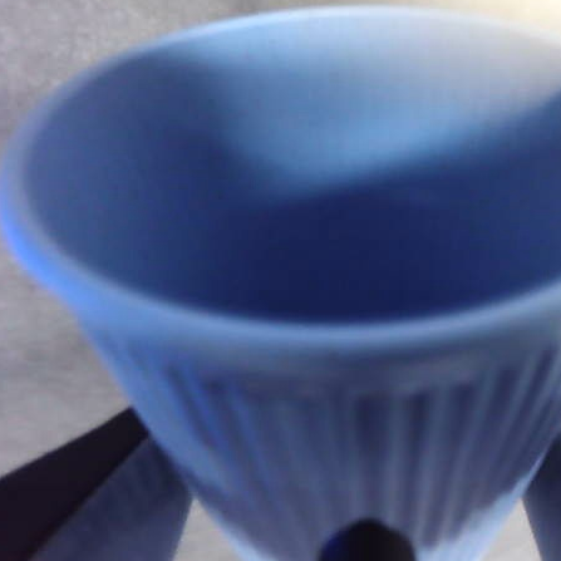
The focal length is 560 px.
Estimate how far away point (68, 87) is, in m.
0.08
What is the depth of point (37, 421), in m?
0.20
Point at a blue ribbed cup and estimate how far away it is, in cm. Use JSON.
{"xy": [350, 241], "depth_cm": 12.7}
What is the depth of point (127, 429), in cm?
8.4
